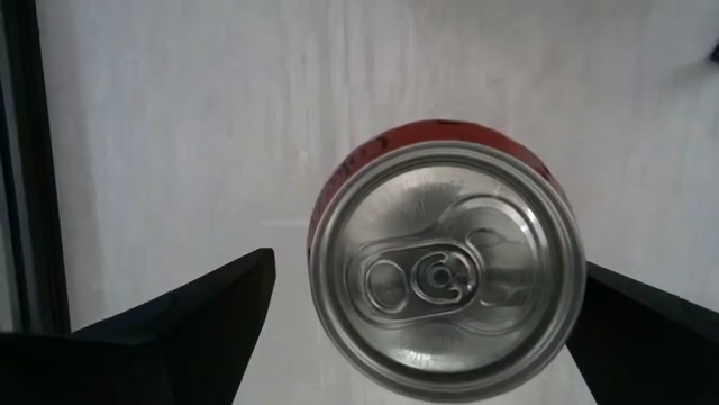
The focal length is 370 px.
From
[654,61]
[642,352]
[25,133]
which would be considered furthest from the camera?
[25,133]

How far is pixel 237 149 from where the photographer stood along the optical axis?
0.663ft

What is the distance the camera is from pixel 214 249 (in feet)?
0.690

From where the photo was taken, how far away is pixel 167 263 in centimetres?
21.6

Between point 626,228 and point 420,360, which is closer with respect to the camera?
point 420,360

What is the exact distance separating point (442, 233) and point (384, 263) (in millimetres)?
14

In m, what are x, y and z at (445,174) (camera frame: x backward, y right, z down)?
(-0.076, 0.017, -0.007)

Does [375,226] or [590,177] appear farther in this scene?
[590,177]

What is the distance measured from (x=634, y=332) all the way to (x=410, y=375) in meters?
0.046

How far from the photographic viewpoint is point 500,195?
0.075m

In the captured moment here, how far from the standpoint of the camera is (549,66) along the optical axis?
176 millimetres

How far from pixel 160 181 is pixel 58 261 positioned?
0.086 meters

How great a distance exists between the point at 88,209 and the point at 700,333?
0.274 meters

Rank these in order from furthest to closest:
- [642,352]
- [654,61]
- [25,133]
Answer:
1. [25,133]
2. [654,61]
3. [642,352]

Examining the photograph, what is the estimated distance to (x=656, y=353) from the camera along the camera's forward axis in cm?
6.6

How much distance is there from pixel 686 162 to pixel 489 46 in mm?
109

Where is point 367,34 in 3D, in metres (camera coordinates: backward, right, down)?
(-0.186, 0.003, -0.088)

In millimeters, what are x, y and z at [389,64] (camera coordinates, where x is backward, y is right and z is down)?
(-186, 14, -73)

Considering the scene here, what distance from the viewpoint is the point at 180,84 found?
20.3 cm

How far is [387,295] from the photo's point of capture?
0.081 metres

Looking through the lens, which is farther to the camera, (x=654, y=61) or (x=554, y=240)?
(x=654, y=61)

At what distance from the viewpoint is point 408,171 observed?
7.7cm

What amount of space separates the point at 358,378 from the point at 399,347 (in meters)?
0.142
